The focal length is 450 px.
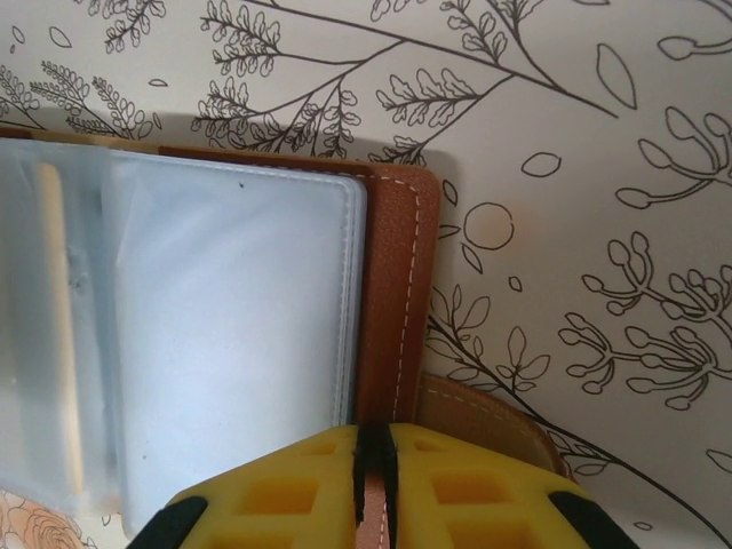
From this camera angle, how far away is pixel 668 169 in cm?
7.2

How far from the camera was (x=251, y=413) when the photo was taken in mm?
96

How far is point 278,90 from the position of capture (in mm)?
89

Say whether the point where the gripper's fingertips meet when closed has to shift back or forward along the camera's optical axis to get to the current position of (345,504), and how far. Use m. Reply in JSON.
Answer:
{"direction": "back", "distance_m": 0.032}

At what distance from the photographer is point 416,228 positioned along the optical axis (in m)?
0.08

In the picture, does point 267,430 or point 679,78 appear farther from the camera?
point 267,430

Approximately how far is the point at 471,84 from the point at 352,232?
3.3 cm

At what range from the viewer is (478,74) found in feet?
0.25

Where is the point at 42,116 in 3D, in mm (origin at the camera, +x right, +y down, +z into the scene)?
(-81, -39, 110)

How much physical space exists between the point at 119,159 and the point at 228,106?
2.5 cm

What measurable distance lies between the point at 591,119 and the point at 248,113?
65 millimetres

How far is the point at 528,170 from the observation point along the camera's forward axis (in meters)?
0.08

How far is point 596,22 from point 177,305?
0.09m

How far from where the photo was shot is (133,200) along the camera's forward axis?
92 mm

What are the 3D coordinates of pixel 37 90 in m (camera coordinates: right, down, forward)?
(-0.082, -0.045, 0.109)

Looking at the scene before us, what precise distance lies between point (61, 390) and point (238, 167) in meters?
0.08

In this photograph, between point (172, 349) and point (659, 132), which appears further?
point (172, 349)

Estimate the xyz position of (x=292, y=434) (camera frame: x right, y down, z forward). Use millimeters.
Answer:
(-16, 34, 95)

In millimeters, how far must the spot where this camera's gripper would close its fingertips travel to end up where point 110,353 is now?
67

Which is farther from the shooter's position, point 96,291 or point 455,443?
point 96,291

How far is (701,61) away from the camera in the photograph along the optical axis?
0.07 m

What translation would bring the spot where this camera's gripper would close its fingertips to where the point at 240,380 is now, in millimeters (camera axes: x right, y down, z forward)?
(-29, -13, 2)

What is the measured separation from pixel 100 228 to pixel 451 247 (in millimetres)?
77

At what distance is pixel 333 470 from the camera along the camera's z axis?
7.0cm

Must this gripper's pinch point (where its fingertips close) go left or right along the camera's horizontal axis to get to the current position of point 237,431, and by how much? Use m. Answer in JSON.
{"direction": "left", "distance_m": 0.030}
